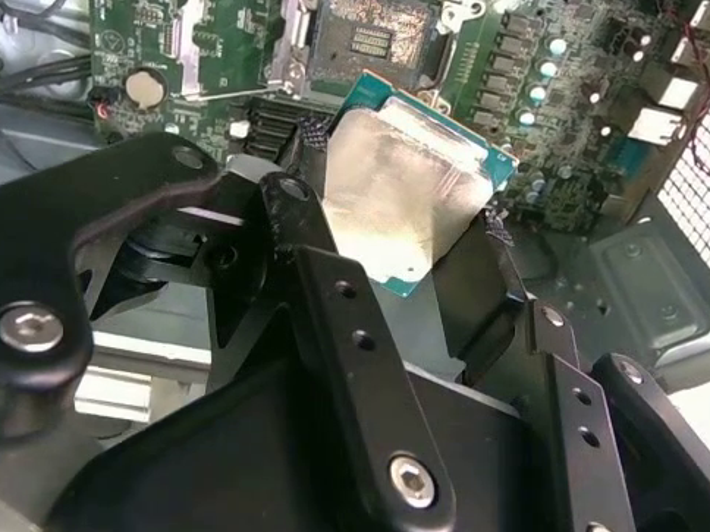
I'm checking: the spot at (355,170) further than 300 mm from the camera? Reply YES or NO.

NO

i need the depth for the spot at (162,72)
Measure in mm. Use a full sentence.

Measured from the camera, the spot at (162,72) is 305 mm away.

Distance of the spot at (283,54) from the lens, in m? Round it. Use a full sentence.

The spot at (283,54) sits 0.29 m from the camera.

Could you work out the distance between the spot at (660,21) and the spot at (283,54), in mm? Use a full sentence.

From the spot at (660,21) to the spot at (283,54) it is 188 mm.

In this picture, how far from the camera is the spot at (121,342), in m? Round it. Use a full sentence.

The spot at (121,342) appears at a camera distance of 0.22 m.

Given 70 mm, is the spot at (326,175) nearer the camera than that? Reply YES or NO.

NO

